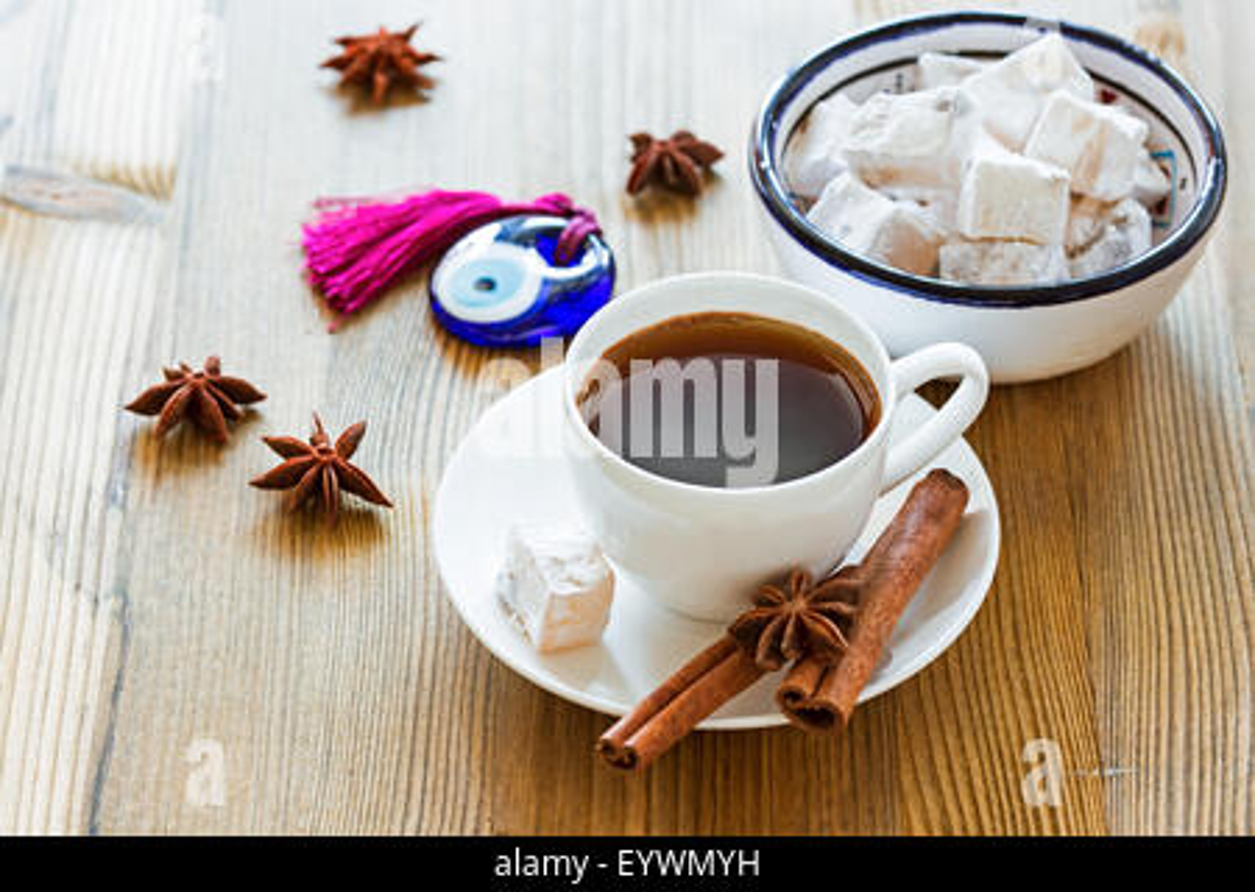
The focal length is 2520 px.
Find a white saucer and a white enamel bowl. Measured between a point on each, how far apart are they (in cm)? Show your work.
White saucer: at (640, 625), depth ≈ 56.0 cm
White enamel bowl: at (997, 310), depth ≈ 59.4 cm
Offset across the image ≈ 11.1 cm
Depth offset = 59.4 − 56.0 = 3.4 cm
Distance = √(offset across the image² + depth offset²) = √(11.1² + 3.4²) = 11.6 cm
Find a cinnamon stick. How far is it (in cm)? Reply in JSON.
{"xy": [877, 603], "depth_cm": 54.7}
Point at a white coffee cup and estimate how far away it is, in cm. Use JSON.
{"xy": [748, 519], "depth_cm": 52.4}
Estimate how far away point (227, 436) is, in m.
0.619
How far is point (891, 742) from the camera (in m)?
0.551
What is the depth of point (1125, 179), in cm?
62.5
